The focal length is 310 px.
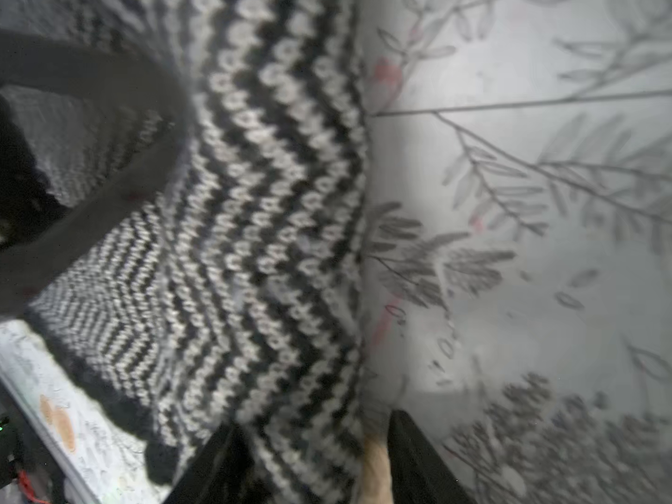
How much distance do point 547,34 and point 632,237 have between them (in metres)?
0.04

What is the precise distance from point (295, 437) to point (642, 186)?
0.308 ft

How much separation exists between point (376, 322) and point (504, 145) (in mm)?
56

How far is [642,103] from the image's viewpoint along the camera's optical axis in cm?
6.4

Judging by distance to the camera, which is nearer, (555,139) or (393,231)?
(555,139)

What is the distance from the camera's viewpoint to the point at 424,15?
0.08 meters

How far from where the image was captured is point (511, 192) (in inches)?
3.00

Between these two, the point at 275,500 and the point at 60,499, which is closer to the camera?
the point at 275,500

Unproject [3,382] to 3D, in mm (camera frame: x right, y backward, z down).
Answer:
(-390, -337, 142)

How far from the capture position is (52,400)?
0.26 meters

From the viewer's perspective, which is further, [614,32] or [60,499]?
[60,499]

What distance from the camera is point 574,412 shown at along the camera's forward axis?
77 mm

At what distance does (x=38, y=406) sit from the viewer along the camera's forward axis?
0.937 ft

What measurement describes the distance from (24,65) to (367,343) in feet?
0.37

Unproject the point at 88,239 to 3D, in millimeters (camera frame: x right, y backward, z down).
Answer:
(-67, -79, -3)

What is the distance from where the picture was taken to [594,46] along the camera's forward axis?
0.07 m

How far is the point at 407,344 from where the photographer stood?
0.308 ft
